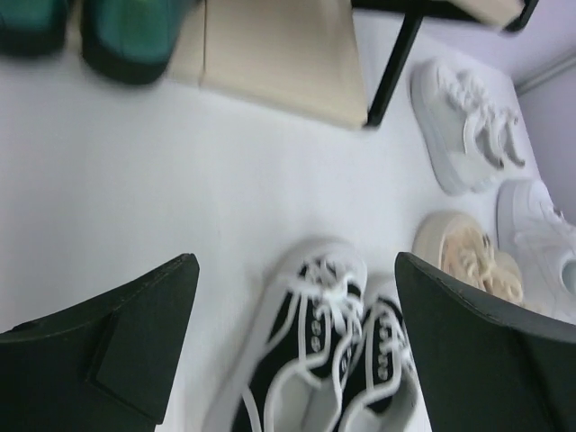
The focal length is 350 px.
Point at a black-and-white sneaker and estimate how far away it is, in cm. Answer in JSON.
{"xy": [284, 386], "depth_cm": 27.7}
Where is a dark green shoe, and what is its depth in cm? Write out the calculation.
Pixel: (129, 35)
Endpoints: (83, 42), (175, 42)
Size in the image = 175 - 83 = 92 px
Real size ≈ 7.4 cm
Depth = focal length * real size / size in the image = 350 * 7.4 / 92 = 28.2 cm
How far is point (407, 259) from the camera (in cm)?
13.4
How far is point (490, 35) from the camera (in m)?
0.724
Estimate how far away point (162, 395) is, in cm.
11.1
